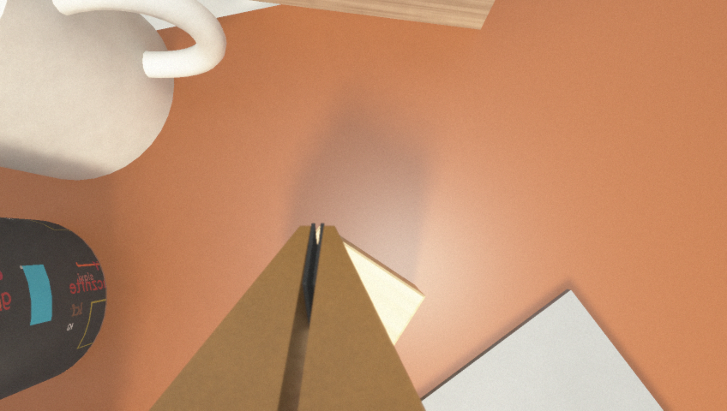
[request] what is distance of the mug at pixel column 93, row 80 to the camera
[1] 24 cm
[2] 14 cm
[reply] [2] 14 cm
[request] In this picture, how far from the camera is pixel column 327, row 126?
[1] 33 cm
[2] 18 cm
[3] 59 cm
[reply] [2] 18 cm
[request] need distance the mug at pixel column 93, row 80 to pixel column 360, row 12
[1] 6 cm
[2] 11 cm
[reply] [2] 11 cm
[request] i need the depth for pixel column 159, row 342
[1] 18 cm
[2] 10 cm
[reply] [1] 18 cm
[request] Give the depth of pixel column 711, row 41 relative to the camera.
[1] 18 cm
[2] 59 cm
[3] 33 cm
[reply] [1] 18 cm
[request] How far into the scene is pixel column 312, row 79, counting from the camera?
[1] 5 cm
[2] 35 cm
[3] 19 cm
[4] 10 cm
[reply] [3] 19 cm
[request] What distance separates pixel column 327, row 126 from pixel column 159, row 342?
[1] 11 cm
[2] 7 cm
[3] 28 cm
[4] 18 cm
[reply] [1] 11 cm
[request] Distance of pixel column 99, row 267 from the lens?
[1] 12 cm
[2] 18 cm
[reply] [2] 18 cm
